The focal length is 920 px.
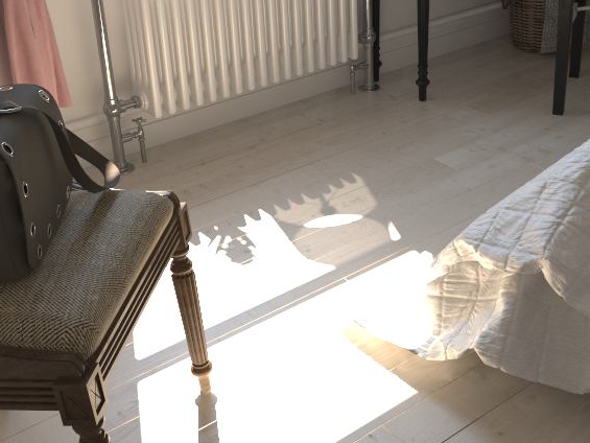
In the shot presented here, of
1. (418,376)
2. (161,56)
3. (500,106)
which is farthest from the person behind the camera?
(500,106)

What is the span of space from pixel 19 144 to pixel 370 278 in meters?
1.08

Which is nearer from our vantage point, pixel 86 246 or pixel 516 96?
pixel 86 246

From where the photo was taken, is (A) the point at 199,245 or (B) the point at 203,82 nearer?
(A) the point at 199,245

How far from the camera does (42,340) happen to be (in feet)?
4.42

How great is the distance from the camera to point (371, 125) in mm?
3051

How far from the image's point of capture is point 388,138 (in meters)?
2.96

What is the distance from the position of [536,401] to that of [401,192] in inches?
36.3

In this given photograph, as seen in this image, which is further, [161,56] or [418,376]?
[161,56]

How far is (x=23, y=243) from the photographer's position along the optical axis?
55.4 inches

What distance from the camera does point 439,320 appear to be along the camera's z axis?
192 cm

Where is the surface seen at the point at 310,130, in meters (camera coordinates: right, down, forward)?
(0.05, -0.30, 3.05)

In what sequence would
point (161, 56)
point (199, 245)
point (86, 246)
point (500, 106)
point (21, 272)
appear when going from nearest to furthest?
point (21, 272)
point (86, 246)
point (199, 245)
point (161, 56)
point (500, 106)

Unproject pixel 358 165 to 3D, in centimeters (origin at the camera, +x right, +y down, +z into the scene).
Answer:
(19, -17, 280)

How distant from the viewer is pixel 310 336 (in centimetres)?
207

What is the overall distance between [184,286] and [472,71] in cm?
199

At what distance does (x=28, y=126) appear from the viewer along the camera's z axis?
56.8 inches

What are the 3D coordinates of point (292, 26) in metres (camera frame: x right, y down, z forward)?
(-0.01, -0.63, 2.96)

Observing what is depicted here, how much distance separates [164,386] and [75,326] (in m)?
0.64

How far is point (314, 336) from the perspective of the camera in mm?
2072

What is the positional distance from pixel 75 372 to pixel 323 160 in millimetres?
1615

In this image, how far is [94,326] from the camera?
54.1 inches

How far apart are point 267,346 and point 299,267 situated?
314mm
